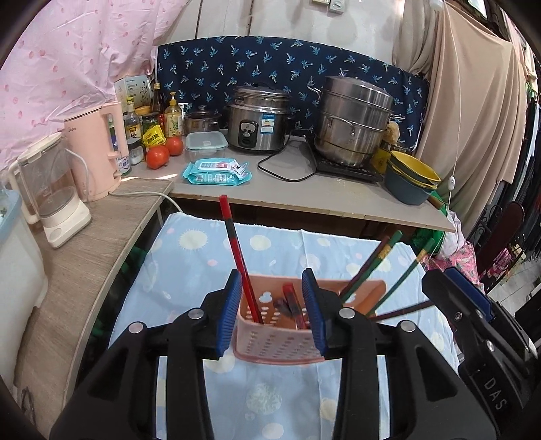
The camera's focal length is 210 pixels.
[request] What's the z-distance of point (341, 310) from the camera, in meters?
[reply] ~0.079 meters
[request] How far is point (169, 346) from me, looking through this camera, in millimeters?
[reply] ~57 millimeters
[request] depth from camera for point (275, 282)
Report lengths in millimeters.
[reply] ~228 millimeters
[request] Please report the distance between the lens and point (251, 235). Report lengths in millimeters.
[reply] ~474 millimeters
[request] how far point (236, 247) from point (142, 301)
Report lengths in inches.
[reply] ~9.7 inches
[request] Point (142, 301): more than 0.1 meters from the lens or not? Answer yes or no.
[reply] yes
